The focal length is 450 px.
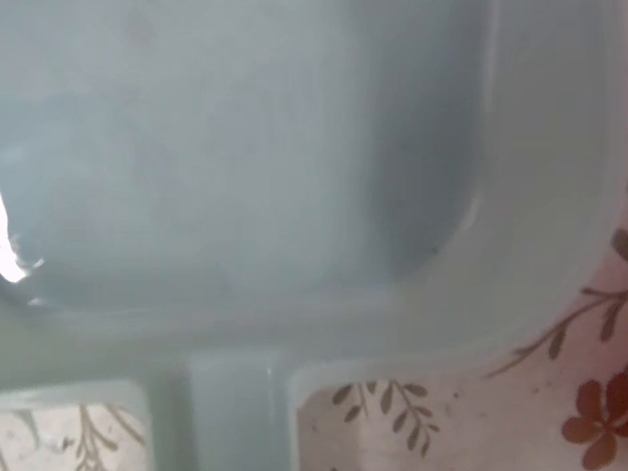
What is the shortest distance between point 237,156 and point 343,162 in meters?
0.020

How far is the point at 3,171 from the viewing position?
7.9 centimetres

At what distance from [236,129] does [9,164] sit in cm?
4.4

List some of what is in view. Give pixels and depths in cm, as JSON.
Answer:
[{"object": "table", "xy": [469, 453], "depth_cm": 9.8}, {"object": "dustpan", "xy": [192, 106], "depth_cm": 8.5}]

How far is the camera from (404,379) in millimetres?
95

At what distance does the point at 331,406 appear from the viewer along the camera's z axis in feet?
0.301

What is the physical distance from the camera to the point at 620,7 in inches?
3.86

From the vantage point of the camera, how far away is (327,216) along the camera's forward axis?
90 mm

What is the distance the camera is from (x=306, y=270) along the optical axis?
0.294 ft

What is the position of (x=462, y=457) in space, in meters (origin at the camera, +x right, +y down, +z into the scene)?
(0.031, 0.045, 0.098)

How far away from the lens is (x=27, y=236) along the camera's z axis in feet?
0.263

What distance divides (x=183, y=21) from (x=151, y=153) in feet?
0.076

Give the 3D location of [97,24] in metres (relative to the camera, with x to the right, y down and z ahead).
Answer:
(-0.040, -0.036, 0.082)

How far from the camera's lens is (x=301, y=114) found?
0.293 feet
